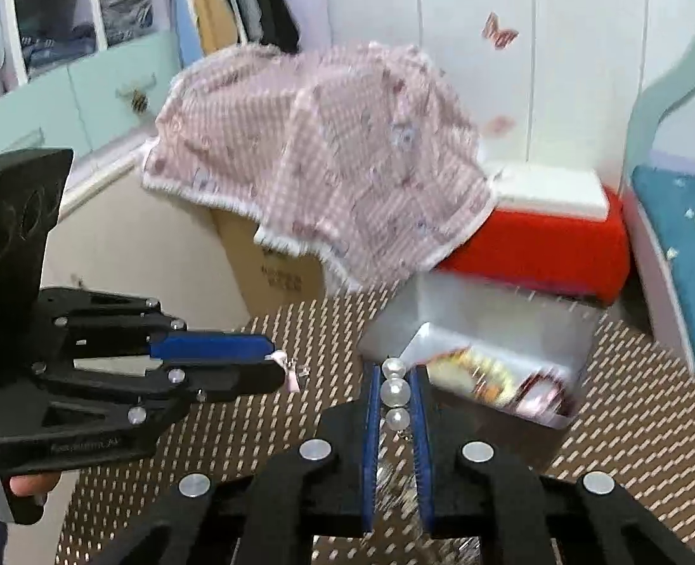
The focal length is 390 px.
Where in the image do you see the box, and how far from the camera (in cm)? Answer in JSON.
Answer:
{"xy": [527, 322], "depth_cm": 26.6}

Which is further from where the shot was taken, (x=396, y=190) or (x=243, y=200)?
(x=396, y=190)

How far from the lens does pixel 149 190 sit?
887mm

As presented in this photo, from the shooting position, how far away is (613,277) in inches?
42.66

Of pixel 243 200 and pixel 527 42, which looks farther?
pixel 527 42

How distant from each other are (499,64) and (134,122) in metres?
1.173

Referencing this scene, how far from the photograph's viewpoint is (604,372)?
261mm

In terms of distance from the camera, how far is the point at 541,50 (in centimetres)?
103.9

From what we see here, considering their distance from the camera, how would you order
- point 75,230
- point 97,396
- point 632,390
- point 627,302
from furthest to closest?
point 627,302
point 75,230
point 632,390
point 97,396

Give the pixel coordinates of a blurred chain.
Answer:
(444, 550)

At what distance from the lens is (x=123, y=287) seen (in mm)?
854

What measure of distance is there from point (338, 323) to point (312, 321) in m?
0.026

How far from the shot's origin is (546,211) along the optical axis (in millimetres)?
1096

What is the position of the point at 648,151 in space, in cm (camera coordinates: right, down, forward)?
(106.4, -47.6, 103.8)

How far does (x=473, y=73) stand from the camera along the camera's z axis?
3.925 feet

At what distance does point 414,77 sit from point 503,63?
415mm

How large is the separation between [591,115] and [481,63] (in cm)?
43.7

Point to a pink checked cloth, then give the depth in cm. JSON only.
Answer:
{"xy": [329, 150], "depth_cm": 77.8}

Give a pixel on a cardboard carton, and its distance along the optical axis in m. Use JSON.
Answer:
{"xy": [260, 259], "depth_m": 1.132}

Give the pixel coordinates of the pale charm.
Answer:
[290,372]

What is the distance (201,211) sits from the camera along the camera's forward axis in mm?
1067

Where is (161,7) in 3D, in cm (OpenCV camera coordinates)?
(-57.8, -79.5, 84.6)
